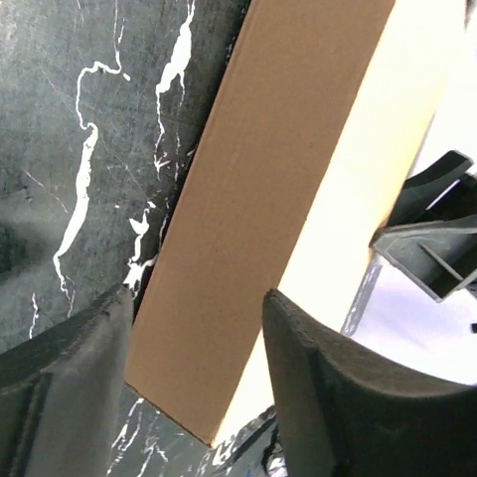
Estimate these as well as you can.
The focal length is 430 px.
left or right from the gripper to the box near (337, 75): right
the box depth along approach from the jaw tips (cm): 7.6
